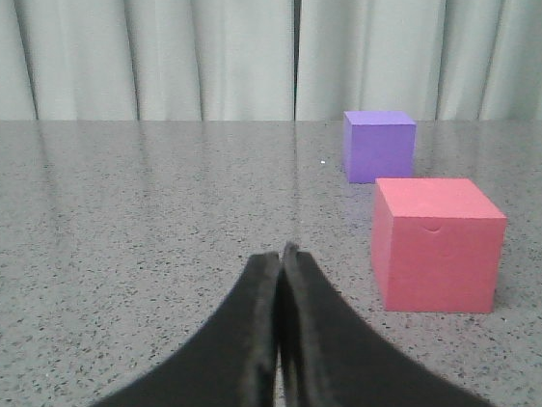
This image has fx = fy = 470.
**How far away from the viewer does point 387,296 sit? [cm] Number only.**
27.5

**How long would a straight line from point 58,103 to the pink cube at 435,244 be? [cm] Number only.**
65.7

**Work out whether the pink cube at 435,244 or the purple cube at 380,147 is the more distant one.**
purple cube

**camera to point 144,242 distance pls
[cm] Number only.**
36.3

